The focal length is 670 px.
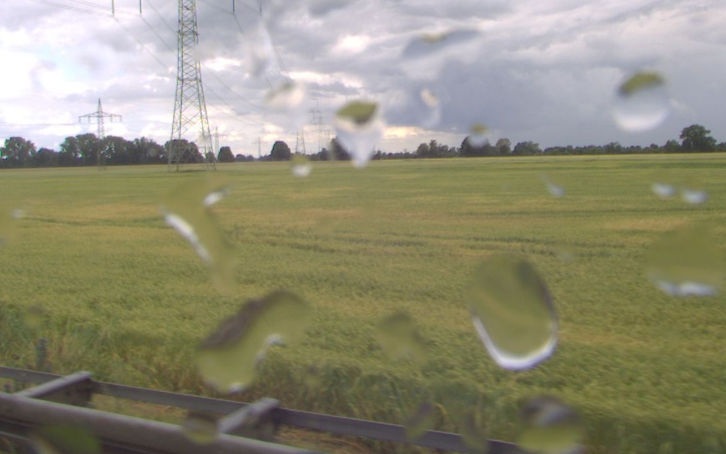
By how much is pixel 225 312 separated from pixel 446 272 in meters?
5.72

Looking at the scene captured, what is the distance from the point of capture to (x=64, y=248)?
19.9 metres

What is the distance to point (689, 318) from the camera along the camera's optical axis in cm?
1027

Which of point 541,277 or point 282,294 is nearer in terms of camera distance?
point 282,294

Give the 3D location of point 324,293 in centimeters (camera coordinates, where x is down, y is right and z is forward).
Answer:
(122, -73, 1289)

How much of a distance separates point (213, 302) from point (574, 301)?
6261mm

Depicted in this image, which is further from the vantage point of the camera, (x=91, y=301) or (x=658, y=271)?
(x=658, y=271)

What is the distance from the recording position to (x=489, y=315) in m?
10.8

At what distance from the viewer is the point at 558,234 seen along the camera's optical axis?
21.1 m

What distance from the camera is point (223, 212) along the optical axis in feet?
116

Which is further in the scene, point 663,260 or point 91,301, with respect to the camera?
point 663,260

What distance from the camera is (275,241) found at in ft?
71.1

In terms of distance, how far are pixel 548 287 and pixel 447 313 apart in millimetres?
3018

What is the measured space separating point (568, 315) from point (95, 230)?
808 inches

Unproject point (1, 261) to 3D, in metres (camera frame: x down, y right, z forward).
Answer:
(0.84, -9.15, 17.17)

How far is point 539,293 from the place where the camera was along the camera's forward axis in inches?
486

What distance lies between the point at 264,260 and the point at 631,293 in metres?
8.52

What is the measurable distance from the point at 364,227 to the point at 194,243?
659 cm

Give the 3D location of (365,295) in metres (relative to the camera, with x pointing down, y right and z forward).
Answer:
(1.22, 0.05, 12.55)

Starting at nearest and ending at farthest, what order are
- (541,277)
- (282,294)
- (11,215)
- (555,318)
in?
(555,318), (282,294), (541,277), (11,215)

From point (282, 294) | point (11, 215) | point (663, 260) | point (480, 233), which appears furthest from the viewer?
point (11, 215)

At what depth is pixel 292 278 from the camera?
46.2 ft

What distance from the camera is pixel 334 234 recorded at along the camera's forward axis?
73.7ft
